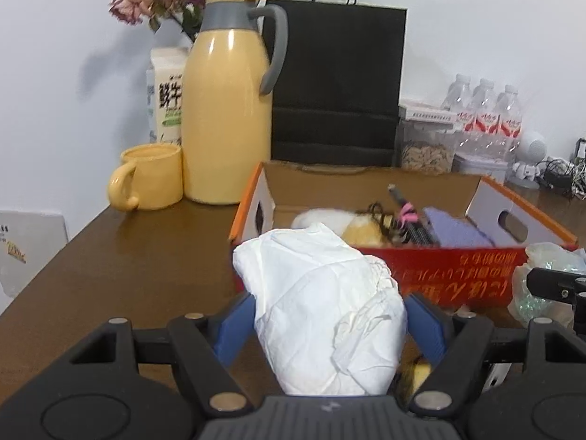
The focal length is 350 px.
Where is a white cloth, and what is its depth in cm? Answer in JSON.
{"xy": [329, 307], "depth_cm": 13.2}
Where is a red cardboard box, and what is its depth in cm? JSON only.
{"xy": [452, 277], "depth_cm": 27.9}
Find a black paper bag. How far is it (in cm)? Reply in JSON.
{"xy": [335, 107], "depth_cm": 60.1}
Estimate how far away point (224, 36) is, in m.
0.422
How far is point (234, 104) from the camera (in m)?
0.447
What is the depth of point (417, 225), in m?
0.316
